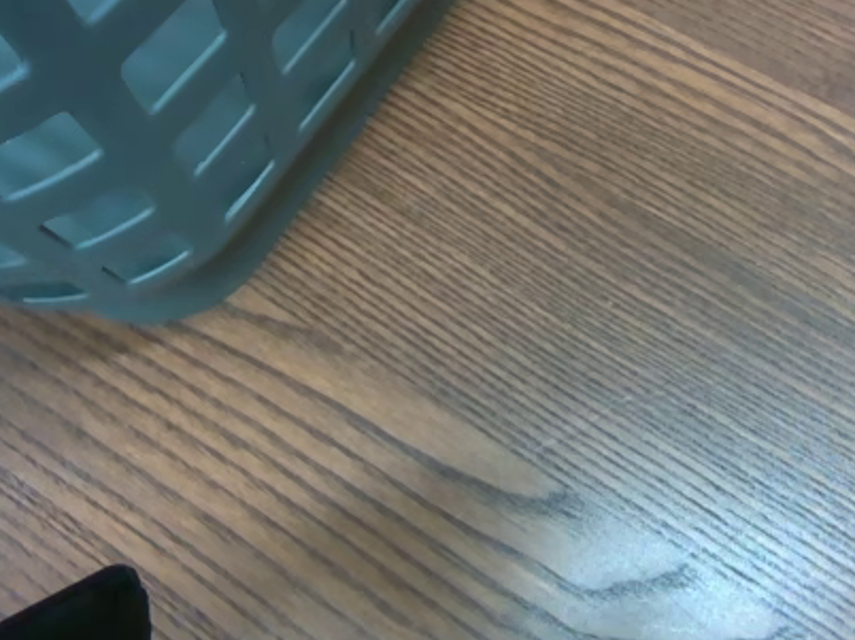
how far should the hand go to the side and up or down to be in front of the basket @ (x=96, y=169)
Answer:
0.071 m to the left, 0.050 m up
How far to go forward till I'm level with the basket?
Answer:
0.052 m
